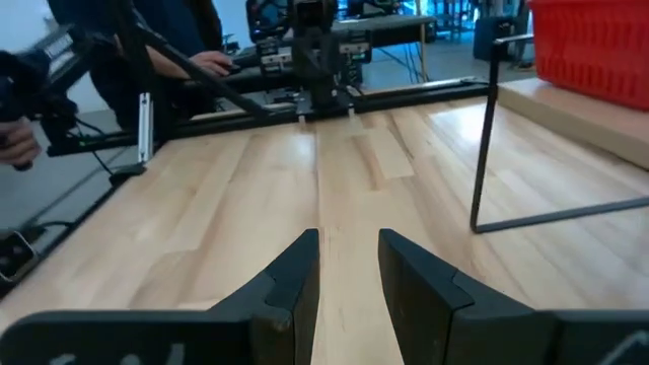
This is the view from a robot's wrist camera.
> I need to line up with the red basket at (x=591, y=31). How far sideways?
14.8 cm right
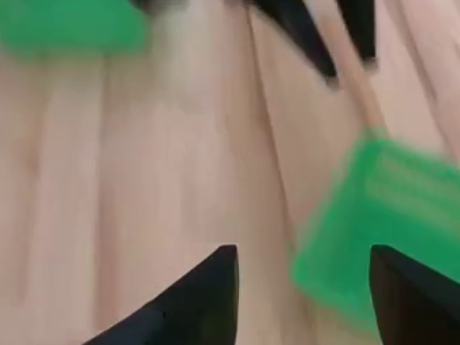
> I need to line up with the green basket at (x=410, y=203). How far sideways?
9.2 cm right
